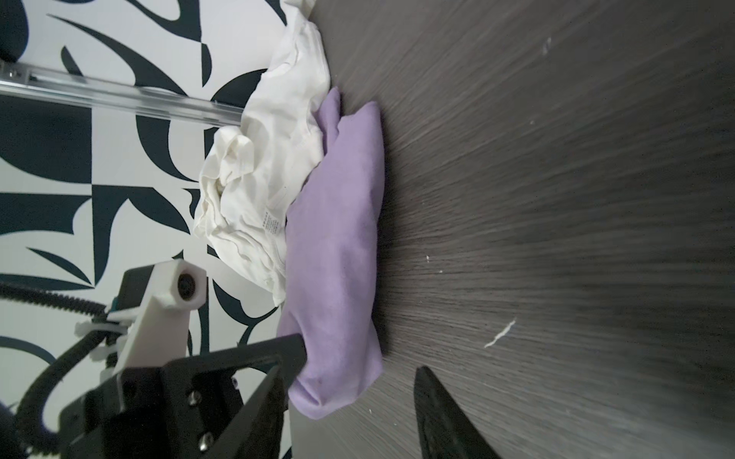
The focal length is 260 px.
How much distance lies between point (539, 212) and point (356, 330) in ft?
0.37

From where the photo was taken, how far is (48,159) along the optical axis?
0.42m

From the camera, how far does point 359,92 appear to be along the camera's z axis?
0.23m

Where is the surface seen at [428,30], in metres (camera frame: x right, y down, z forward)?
(0.049, -0.120, 0.162)

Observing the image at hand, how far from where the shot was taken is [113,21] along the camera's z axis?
1.136ft

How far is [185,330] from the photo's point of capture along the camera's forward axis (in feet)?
0.63

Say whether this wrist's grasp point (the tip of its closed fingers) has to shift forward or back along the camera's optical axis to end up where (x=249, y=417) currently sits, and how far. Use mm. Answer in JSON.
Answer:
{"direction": "back", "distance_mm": 28}

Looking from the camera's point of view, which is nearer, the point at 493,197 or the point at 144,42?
the point at 493,197

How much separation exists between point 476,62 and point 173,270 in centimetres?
22.3

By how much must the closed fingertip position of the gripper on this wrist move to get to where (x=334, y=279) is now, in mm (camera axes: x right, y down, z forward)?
(-10, -22, 70)

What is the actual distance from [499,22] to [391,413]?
0.822ft

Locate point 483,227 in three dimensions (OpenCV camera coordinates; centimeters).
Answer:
(6.9, -0.2, 13.5)

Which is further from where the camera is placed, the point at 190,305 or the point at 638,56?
the point at 190,305

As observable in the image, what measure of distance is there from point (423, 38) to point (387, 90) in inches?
1.62

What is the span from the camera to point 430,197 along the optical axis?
16.5cm

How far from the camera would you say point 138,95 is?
46.9 centimetres

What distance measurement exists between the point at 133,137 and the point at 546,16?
61.3 cm

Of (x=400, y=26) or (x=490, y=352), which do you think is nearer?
(x=490, y=352)

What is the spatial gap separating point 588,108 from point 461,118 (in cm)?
5.6

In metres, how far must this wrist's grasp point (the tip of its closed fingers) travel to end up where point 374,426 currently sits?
0.18

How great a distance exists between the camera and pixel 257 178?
0.34m

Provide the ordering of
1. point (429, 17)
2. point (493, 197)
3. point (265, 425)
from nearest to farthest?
1. point (265, 425)
2. point (493, 197)
3. point (429, 17)

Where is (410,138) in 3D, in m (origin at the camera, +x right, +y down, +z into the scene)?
(0.041, -0.061, 0.178)

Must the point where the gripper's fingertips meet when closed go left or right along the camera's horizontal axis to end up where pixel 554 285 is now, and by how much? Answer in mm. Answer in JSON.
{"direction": "right", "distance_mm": 87}

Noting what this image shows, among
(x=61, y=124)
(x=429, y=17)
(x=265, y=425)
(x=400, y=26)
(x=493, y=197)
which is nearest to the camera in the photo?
(x=265, y=425)

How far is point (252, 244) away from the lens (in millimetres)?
351

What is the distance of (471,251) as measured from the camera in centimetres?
14.1
